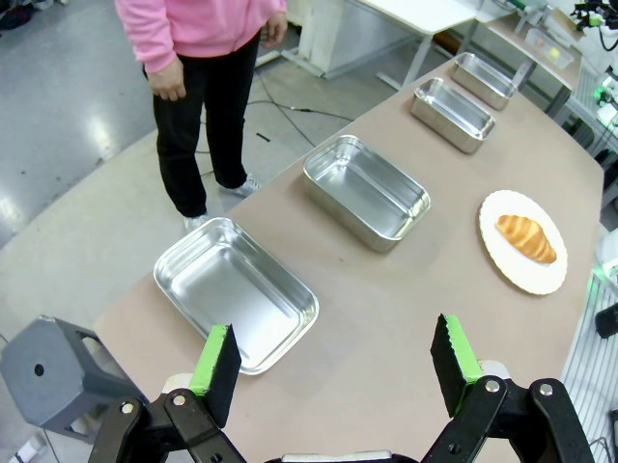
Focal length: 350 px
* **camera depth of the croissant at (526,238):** 54.6 cm
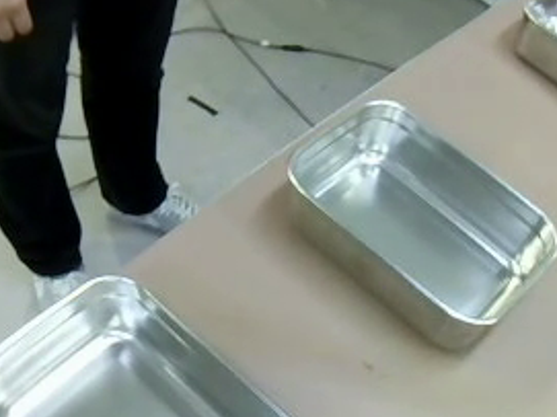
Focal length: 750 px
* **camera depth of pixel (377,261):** 49.1 cm
